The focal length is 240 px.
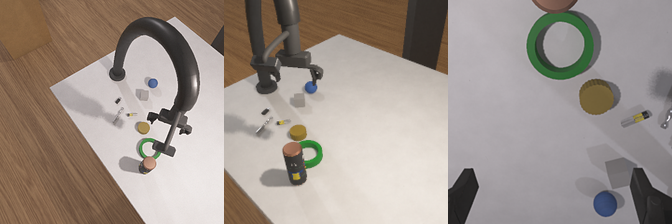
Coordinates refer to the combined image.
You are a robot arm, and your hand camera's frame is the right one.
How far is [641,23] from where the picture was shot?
0.36m

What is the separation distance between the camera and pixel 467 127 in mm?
464

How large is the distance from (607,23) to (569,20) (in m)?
0.06

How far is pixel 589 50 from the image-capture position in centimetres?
36.3

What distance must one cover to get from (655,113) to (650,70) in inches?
3.40

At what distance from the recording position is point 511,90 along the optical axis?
424 mm

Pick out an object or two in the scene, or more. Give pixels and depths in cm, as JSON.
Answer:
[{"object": "cap", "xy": [596, 96], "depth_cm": 39.8}, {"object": "ball", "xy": [605, 204], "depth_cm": 50.4}, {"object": "cube", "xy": [618, 173], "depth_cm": 46.4}, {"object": "battery", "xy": [634, 119], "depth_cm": 43.4}]

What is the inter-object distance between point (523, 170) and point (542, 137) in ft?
0.31

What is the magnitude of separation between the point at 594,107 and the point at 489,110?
0.626ft

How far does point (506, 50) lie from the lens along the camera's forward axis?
15.30 inches

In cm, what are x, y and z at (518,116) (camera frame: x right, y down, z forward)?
(-7.8, 0.7, 45.0)

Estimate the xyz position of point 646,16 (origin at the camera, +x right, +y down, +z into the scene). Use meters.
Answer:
(0.129, -0.143, 0.360)

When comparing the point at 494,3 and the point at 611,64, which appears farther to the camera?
the point at 611,64

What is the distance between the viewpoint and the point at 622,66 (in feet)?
1.31

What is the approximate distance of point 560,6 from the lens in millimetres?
232

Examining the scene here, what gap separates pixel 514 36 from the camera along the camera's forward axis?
0.38 meters
